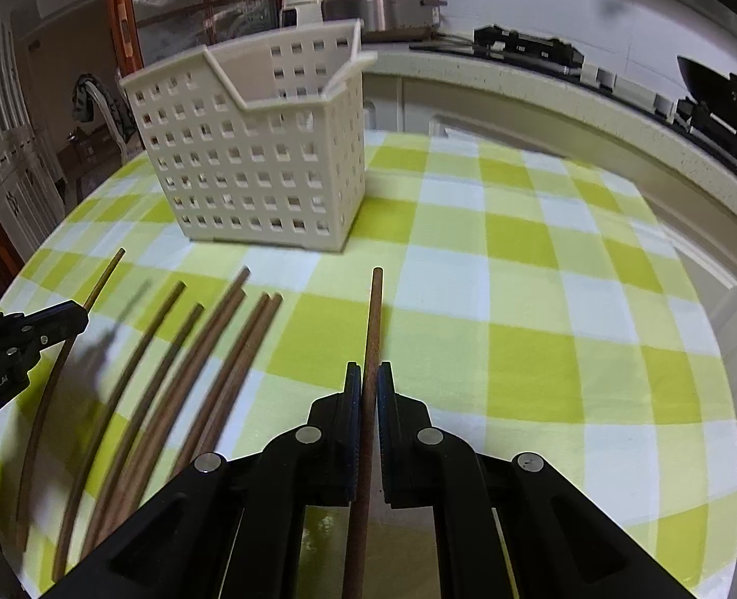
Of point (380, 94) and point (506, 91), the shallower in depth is point (506, 91).
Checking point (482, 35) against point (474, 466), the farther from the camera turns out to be point (482, 35).
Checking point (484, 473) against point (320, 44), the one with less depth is point (484, 473).
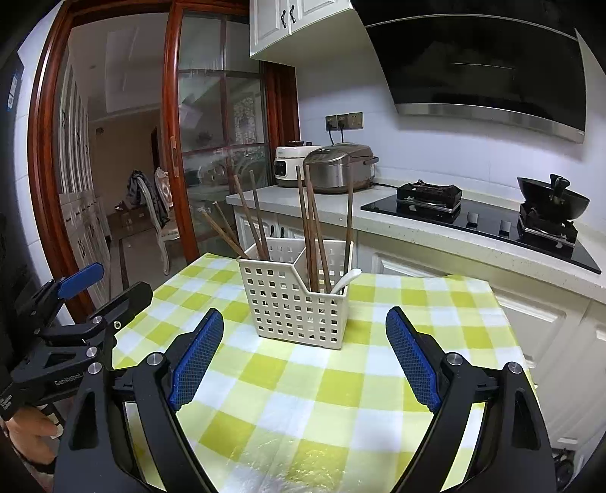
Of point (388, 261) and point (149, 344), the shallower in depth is point (149, 344).
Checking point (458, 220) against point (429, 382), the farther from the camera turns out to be point (458, 220).
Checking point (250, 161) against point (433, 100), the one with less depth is point (433, 100).
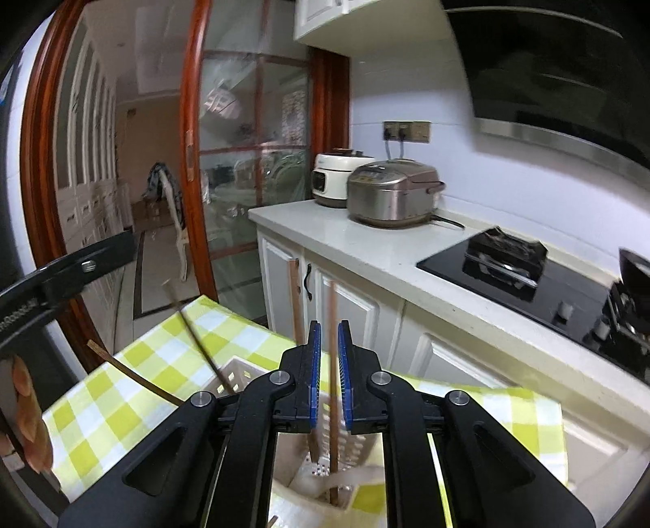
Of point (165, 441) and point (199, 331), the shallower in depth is point (165, 441).
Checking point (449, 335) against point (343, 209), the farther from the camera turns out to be point (343, 209).
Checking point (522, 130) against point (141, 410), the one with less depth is point (141, 410).
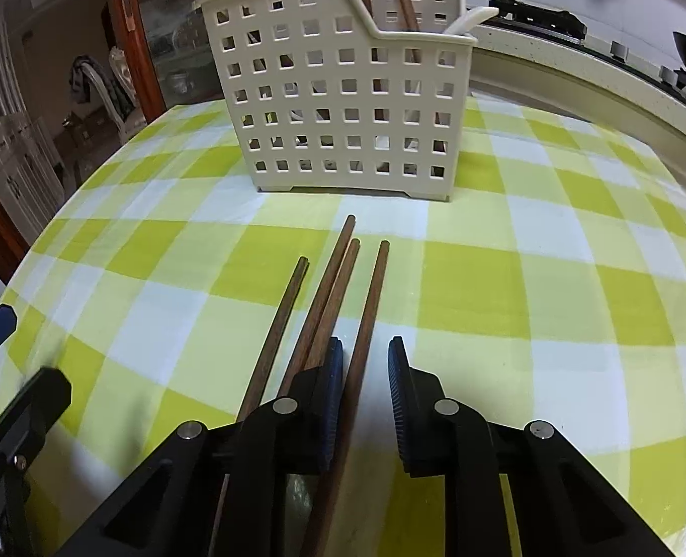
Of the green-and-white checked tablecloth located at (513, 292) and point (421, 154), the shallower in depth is the green-and-white checked tablecloth located at (513, 292).
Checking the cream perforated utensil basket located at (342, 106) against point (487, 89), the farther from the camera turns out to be point (487, 89).
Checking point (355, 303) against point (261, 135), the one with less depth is point (355, 303).
